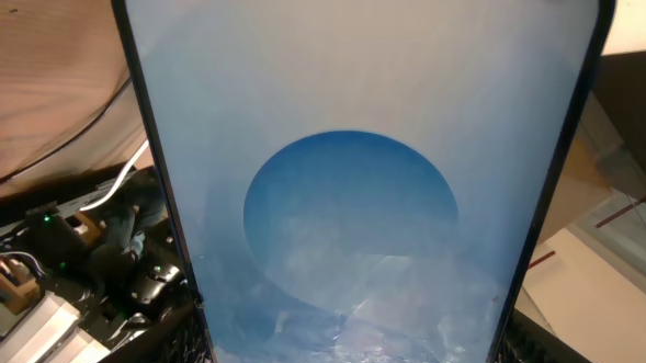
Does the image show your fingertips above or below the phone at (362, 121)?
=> below
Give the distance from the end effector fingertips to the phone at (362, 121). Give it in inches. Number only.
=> 2.2
